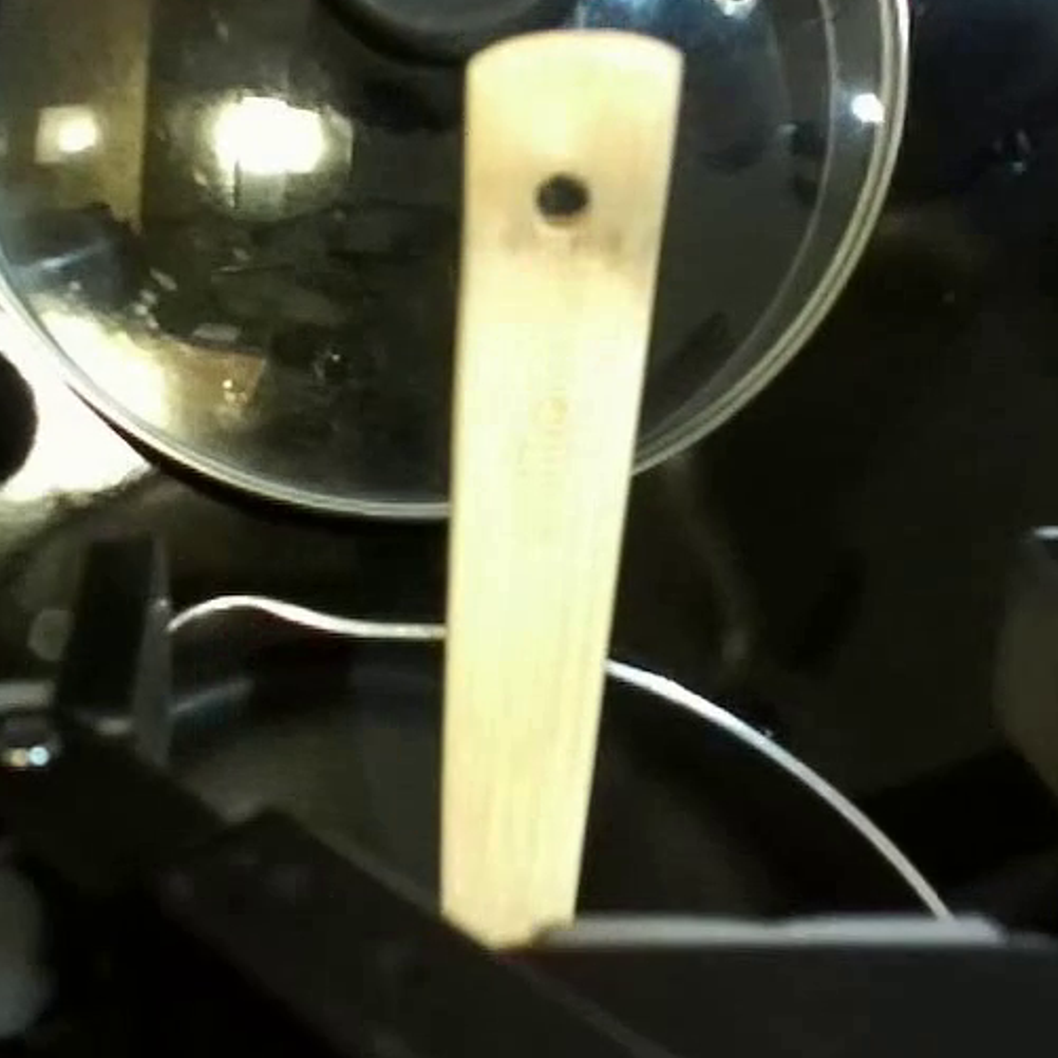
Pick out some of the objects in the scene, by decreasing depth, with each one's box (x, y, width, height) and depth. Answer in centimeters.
1. black pan: [173, 612, 754, 307]; 33.2 cm
2. wooden spatula: [441, 32, 241, 914]; 19.2 cm

